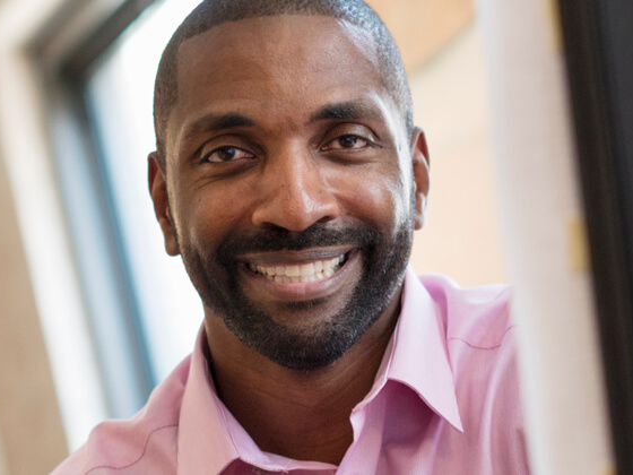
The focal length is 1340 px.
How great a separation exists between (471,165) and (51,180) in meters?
1.28

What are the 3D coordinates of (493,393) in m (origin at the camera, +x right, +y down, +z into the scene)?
(0.15, 0.13, 1.15)

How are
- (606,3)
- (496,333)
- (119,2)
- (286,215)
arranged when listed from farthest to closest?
(119,2)
(496,333)
(286,215)
(606,3)

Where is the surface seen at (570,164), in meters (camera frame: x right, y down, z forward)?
(0.13, -0.04, 0.73)

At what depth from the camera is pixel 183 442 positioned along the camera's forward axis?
1.25 meters

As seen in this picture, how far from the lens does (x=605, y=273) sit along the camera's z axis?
695 mm

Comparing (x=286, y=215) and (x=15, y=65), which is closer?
(x=286, y=215)

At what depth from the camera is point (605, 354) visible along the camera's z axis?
71cm

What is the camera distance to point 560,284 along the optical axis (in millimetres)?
741

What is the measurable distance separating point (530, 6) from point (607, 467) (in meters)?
0.25

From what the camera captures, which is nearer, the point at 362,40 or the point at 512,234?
the point at 512,234

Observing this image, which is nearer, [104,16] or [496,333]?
[496,333]

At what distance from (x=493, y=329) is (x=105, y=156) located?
142cm

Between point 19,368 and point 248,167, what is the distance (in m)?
1.98

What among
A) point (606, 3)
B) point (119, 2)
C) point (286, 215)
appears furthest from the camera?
point (119, 2)

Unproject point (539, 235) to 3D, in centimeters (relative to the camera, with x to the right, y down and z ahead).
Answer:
(12, 0, 75)

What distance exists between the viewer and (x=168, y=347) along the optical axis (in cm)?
226

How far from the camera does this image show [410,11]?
1502 mm

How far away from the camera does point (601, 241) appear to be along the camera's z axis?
0.69 metres

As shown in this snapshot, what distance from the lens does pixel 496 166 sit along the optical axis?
0.78 meters

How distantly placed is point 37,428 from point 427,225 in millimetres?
1432

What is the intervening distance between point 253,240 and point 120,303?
1.52 meters

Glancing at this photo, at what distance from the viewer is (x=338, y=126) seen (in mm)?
1019
